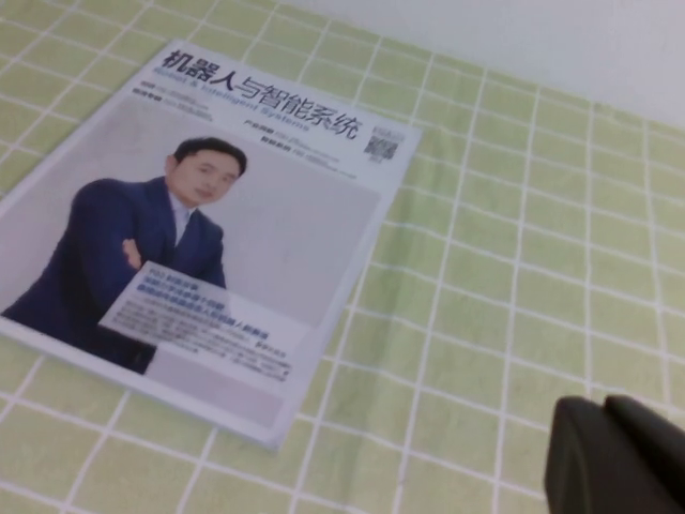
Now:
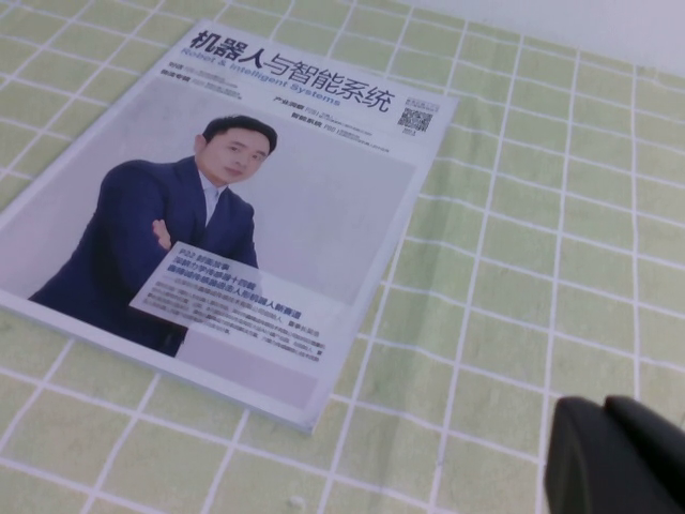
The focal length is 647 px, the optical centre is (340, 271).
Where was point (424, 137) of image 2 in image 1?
[389, 165]
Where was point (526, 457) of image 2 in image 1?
[482, 477]
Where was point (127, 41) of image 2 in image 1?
[100, 58]
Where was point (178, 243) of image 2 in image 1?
[148, 263]
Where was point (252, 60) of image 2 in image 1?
[223, 82]
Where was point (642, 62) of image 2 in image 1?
[596, 100]
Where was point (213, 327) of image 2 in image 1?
[182, 346]
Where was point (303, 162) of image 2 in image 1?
[273, 185]
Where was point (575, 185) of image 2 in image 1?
[532, 217]
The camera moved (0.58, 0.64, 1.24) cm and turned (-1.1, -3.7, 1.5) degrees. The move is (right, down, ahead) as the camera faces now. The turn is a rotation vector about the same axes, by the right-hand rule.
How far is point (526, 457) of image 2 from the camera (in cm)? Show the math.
Match in image 1: (482, 477)
Lens distortion: small
Without the rotation = (482, 477) rotated by (1.1, 3.7, -1.5) degrees = (531, 462)
Shift in x = 531 - 526 = 5 px, too small to triangulate
Depth ≈ 32.4 cm
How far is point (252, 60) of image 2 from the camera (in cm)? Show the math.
Match in image 1: (223, 82)
Lens distortion: small
Without the rotation = (223, 82) rotated by (1.1, 3.7, -1.5) degrees = (260, 73)
Shift in y = 73 - 60 = 13 px
Pixels from centre = 73 - 271 = -198 px
Depth = (focal length * move down - pixels from centre * move ahead) / shift = (647 * 0.64 - (-198) * 1.24) / 13 = (414.08 - (-245.52)) / 13 = 659.6 / 13 = 50.7 cm
